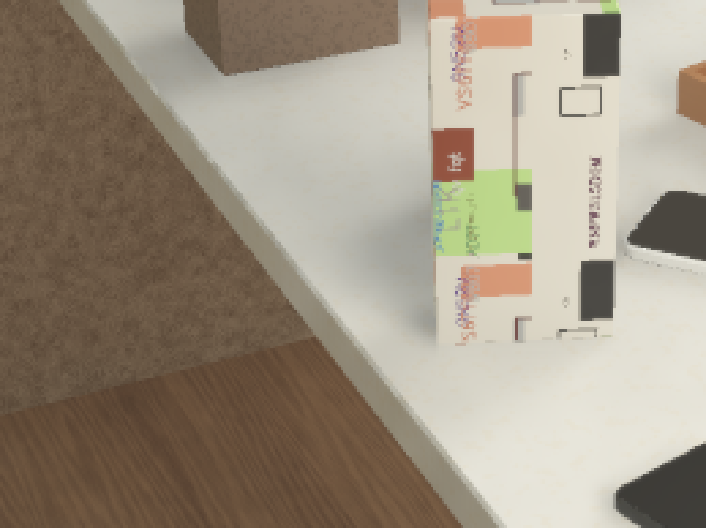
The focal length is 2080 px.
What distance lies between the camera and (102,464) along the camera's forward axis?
219.3cm

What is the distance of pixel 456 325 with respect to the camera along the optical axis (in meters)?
1.021

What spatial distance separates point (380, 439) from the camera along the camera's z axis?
2.208 metres

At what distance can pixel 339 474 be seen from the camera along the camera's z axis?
84.88 inches

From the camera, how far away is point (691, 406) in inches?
38.19

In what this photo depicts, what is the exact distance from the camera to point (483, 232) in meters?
0.995

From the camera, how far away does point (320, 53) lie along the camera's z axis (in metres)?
1.326

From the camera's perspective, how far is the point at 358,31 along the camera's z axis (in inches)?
52.32

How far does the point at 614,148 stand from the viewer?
0.973 meters
